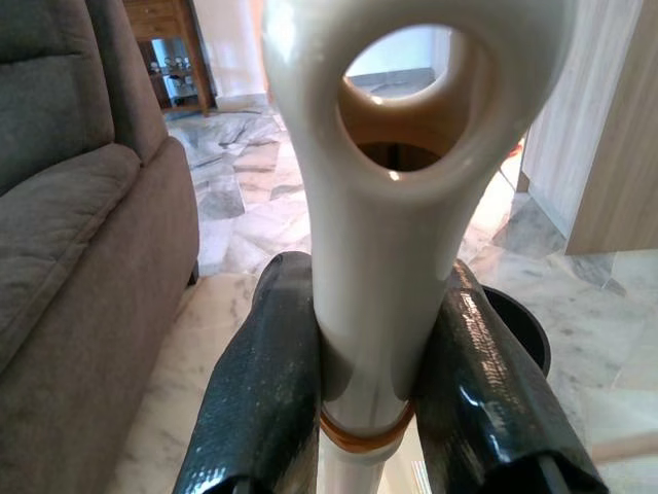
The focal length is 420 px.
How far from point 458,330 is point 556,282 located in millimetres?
1260

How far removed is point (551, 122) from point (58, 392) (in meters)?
1.398

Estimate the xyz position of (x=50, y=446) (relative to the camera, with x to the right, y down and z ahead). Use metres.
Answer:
(-0.389, 0.274, 0.577)

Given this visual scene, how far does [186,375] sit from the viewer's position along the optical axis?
1.027 m

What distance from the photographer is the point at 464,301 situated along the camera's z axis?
71 mm

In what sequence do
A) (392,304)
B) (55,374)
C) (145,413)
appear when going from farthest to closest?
(145,413) > (55,374) > (392,304)

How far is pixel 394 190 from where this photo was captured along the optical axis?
0.200 ft

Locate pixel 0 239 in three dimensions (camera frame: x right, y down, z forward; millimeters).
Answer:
(-486, -11, 612)

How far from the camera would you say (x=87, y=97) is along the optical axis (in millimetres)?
844

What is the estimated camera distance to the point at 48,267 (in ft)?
1.981

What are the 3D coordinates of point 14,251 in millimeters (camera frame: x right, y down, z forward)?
(-454, 7, 596)

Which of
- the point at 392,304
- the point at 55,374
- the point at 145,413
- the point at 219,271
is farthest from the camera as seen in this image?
the point at 219,271

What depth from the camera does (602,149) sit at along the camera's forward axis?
41.15 inches

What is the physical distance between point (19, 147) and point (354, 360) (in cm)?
100.4

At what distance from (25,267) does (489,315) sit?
68.4cm

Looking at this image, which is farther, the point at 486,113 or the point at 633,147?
the point at 633,147

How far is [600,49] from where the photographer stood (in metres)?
1.020

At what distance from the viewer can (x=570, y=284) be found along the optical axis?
3.792ft

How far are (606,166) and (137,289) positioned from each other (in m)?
1.154

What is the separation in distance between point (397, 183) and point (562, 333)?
3.702 feet

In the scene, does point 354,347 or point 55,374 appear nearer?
point 354,347

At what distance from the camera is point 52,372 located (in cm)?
58.3

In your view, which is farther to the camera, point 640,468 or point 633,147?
point 633,147
